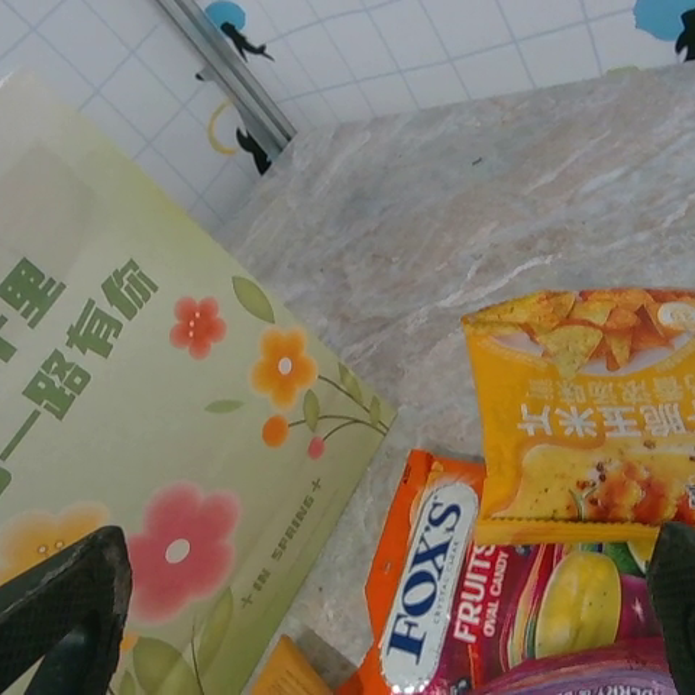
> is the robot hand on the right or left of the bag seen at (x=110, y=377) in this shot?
Right.
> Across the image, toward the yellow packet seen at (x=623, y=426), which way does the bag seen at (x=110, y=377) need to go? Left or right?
Right.
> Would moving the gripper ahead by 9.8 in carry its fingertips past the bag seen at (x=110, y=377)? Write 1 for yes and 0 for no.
1
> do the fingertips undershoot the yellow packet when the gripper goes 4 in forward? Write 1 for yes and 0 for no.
1
